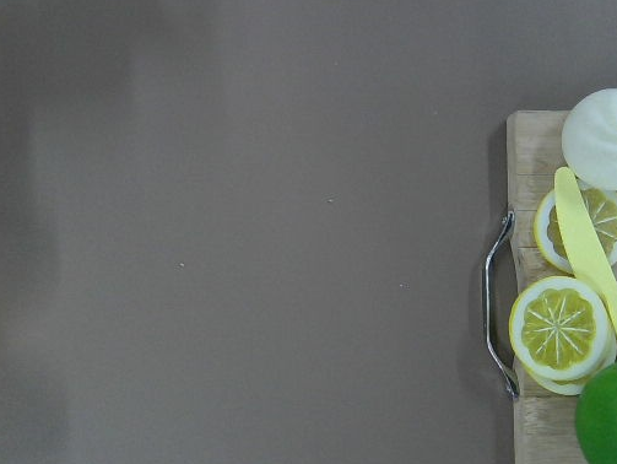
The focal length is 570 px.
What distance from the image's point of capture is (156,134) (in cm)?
36.0

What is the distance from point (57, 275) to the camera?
1.166 feet

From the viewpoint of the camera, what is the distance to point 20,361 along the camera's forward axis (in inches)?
13.88

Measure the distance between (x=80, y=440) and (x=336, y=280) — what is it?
18.2 centimetres

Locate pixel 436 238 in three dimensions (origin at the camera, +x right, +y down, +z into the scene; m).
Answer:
(0.080, 0.004, 0.357)

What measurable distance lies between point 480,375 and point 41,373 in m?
0.268

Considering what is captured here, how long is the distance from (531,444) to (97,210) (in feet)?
0.980

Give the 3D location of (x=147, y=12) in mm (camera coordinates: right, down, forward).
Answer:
(-103, -140, 364)

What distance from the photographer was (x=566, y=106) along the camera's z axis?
1.183ft

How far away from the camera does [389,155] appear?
35.9 centimetres

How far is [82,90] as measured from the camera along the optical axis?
1.185 ft

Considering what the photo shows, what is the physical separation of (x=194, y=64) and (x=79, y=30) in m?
0.077

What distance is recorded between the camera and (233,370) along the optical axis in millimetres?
353

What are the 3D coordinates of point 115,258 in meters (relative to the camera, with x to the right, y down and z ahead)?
(-0.119, 0.016, 0.356)

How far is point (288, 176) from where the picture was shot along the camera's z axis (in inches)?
14.12

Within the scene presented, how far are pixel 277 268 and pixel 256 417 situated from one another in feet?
0.300

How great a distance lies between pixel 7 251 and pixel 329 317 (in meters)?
0.202

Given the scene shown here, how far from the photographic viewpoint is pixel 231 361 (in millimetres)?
353
